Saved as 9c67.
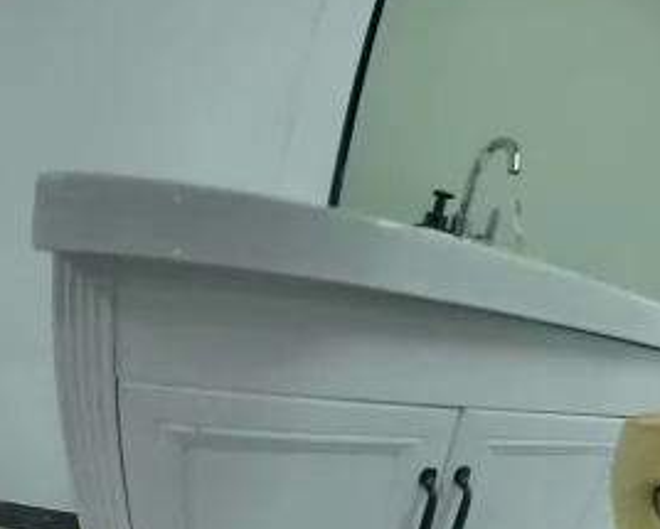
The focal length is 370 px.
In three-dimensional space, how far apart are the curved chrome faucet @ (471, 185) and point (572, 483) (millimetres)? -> 584 millimeters
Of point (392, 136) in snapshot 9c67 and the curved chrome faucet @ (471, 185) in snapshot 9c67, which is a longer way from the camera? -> Point (392, 136) in snapshot 9c67
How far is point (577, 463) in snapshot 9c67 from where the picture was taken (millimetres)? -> 327 millimeters
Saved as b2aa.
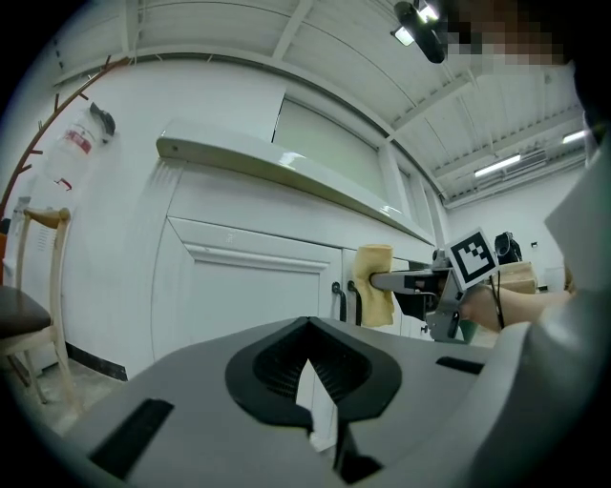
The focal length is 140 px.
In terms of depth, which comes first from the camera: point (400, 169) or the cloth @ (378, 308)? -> The cloth @ (378, 308)
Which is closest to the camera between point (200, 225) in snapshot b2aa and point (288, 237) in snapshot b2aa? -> Point (200, 225) in snapshot b2aa
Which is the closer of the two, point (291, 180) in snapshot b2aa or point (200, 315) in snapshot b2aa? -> Point (200, 315) in snapshot b2aa
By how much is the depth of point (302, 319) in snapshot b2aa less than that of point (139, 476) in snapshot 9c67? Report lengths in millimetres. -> 169 millimeters
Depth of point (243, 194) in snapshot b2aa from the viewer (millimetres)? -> 200 millimeters
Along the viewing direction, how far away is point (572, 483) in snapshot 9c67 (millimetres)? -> 330 millimeters
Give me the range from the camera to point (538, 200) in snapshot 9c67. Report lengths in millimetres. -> 966 millimeters
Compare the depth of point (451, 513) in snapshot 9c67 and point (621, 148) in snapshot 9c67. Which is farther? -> Point (621, 148) in snapshot 9c67
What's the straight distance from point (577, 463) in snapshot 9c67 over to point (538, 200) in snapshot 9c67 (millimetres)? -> 824 millimeters
